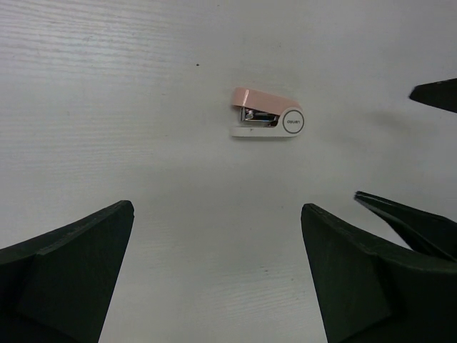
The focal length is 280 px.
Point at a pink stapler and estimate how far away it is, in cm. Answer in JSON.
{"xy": [268, 116], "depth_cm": 24.5}
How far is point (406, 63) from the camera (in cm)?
29.0
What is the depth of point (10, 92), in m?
0.208
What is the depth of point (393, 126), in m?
0.302
